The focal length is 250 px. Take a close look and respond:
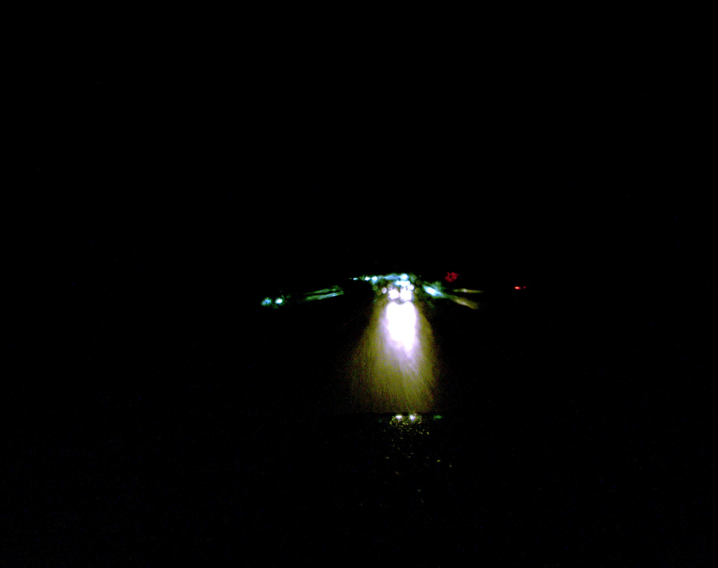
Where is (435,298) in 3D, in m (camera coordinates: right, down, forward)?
(6.48, 0.98, 21.70)

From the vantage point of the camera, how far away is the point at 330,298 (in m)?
24.6

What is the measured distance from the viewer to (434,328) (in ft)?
29.6

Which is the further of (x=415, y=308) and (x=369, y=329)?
(x=415, y=308)

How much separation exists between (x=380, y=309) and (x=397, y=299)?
7.32 m

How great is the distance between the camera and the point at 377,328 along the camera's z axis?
30.2 feet

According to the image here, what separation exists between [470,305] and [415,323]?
9.71ft

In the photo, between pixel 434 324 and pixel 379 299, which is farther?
pixel 379 299

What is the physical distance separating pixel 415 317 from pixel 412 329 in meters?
2.81

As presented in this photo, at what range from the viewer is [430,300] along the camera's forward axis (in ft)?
65.8

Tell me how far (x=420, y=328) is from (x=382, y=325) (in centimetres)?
153

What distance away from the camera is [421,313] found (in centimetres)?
1327

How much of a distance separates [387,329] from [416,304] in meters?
8.96

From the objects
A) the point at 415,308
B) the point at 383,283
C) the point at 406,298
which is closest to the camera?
the point at 415,308

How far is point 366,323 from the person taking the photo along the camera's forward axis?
34.3 feet

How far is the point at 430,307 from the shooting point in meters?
15.8

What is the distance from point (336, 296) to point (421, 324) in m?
15.9

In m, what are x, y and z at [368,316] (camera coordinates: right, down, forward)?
(0.38, 1.48, 12.46)

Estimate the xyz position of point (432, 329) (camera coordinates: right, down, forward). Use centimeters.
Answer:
(254, 150, 884)

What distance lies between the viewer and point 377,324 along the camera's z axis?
34.1 ft

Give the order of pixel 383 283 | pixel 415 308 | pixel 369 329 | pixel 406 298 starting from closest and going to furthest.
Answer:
pixel 369 329 → pixel 415 308 → pixel 406 298 → pixel 383 283

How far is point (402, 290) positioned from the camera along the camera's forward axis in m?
22.3
